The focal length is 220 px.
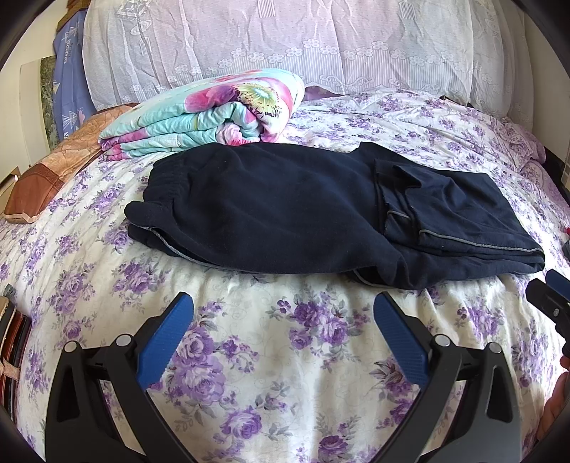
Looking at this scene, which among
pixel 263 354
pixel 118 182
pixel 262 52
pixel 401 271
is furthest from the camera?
pixel 262 52

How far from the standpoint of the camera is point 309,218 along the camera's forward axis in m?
0.165

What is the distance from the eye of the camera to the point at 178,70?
544 millimetres

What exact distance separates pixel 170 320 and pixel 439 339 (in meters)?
0.116

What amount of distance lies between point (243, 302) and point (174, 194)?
0.385 feet

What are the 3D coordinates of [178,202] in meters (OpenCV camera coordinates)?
(-0.091, -0.027, 0.173)

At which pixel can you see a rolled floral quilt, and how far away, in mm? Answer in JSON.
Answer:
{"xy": [213, 110], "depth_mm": 308}

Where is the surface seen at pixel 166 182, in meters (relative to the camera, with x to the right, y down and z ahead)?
(-0.119, -0.052, 0.195)

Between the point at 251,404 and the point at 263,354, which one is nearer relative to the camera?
the point at 251,404

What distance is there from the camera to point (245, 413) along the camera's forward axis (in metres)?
0.085

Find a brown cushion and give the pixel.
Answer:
(46, 177)

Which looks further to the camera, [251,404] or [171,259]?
[171,259]

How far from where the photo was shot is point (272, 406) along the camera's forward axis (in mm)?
90

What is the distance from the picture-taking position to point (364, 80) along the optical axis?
0.530 meters

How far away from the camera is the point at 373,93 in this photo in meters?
0.524

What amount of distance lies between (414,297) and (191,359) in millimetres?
166

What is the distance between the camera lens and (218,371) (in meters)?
0.102

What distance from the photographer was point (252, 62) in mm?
539

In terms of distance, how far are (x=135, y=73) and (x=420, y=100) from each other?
989 millimetres

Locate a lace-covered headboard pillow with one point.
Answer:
(285, 46)
